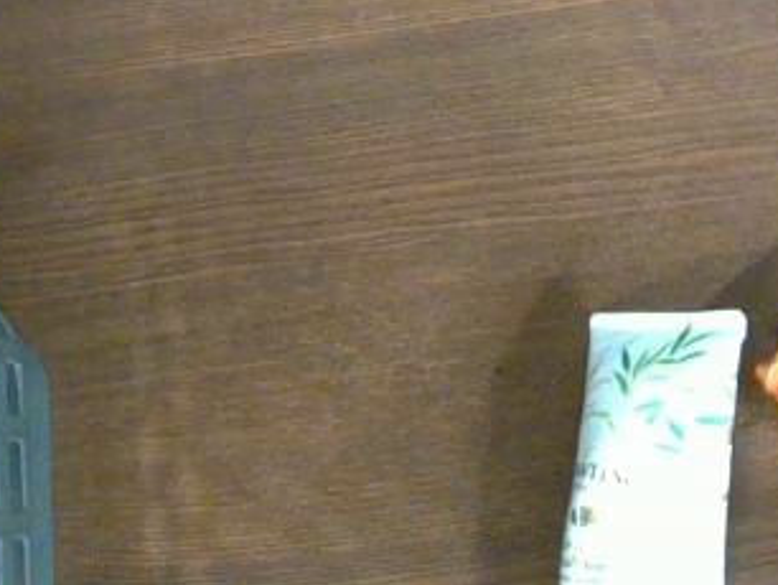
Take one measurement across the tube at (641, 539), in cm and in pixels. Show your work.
Actual size ~ 5.6 cm
Edge pixels: (566, 534), (723, 546)
Size in pixels = sqrt((723 - 566)**2 + (546 - 534)**2) = 157 px
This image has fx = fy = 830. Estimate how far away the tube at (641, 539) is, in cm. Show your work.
Depth = focal length * actual size / size in pixels = 830 * 5.6 / 157 = 29.6 cm
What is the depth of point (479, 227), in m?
0.374
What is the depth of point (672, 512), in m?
0.298
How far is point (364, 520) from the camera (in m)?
0.352
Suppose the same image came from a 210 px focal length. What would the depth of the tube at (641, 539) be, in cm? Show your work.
Depth = focal length * actual size / size in pixels = 210 * 5.6 / 157 = 7.5 cm
